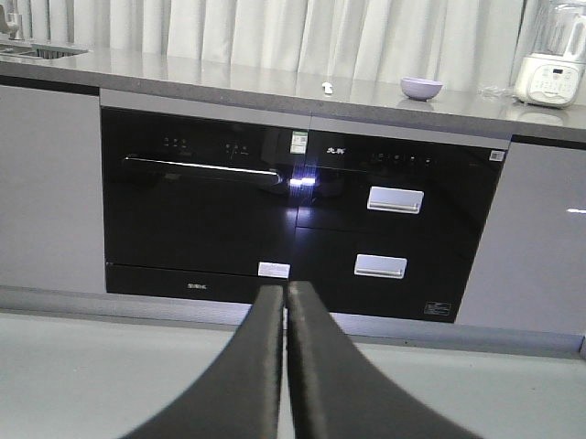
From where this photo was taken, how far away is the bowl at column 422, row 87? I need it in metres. ~1.404 metres
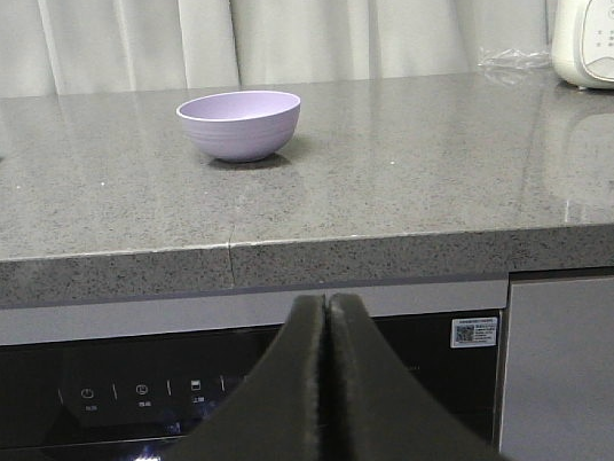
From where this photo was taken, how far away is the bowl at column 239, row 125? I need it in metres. ~0.562 metres
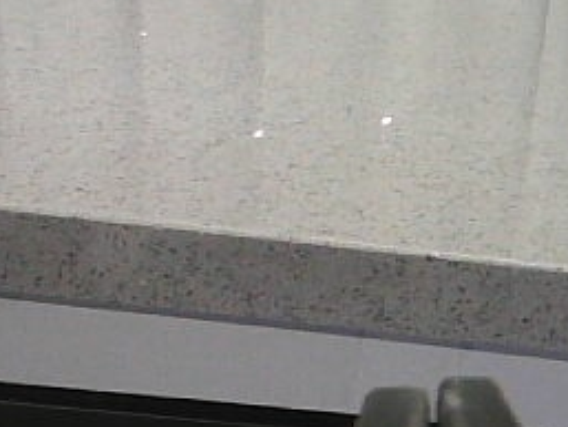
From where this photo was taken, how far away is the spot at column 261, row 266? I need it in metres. ~0.451 metres
